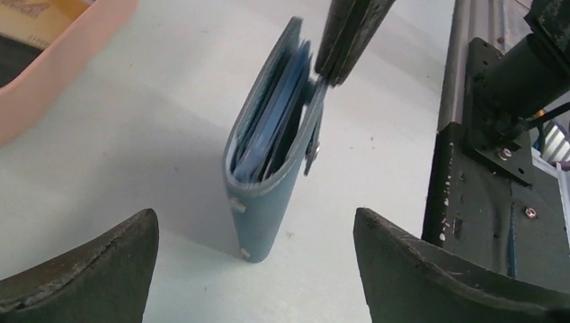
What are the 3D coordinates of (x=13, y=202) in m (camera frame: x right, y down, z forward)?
(-0.129, 0.020, 0.174)

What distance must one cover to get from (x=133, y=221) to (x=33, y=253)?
3.17 inches

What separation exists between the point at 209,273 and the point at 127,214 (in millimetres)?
52

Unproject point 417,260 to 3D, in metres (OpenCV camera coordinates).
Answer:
(0.031, 0.024, 0.093)

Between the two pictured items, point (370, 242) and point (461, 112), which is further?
point (461, 112)

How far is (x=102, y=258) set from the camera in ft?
0.302

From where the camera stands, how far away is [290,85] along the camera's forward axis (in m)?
0.140

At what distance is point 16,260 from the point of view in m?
0.162

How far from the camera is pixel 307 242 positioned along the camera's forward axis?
0.231m

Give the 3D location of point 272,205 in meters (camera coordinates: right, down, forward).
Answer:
(-0.005, 0.016, 0.136)

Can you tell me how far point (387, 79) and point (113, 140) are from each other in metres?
0.250

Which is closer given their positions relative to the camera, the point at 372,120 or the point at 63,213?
the point at 63,213

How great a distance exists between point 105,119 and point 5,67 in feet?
0.183

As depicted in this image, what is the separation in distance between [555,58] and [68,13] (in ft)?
1.226

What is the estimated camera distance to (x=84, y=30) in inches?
7.94

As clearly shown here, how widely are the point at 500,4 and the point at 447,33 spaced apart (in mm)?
188

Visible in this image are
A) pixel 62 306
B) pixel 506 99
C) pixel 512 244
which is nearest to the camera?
pixel 62 306

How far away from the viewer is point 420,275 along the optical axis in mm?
90

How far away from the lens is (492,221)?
1.008 ft

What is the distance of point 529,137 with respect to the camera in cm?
38.6

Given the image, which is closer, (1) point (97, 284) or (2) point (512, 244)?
(1) point (97, 284)

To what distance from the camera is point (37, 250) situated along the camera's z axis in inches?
6.59

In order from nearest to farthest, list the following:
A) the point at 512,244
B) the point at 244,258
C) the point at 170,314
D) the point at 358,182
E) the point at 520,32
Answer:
the point at 170,314, the point at 244,258, the point at 358,182, the point at 512,244, the point at 520,32
